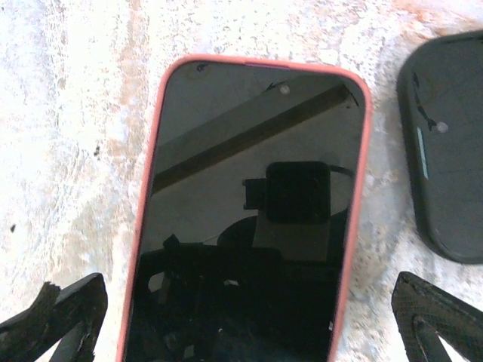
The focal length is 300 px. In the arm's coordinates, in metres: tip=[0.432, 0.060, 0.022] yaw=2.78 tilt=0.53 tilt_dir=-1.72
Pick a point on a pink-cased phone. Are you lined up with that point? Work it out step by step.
Pink-cased phone: at (249, 219)
Where the gripper would land: (252, 285)
Error right in the picture ≈ -0.001 m
Error up in the picture ≈ 0.022 m
Picture right, in the arm's axes = (cos(yaw), sin(yaw)) = (cos(2.78), sin(2.78)) = (-0.935, 0.354)
Picture up, in the arm's axes = (-sin(yaw), cos(yaw)) = (-0.354, -0.935)
Move = error right × picture right + error up × picture up = -0.001 × (-0.935, 0.354) + 0.022 × (-0.354, -0.935) = (-0.007, -0.021) m
New position = tip + move = (0.432, 0.060) + (-0.007, -0.021) = (0.425, 0.039) m
Distance to move = √((-0.007)² + (-0.021)²) = 0.022 m
Lined up (within 0.02 m)? 0.022 ≥ 0.02, so no
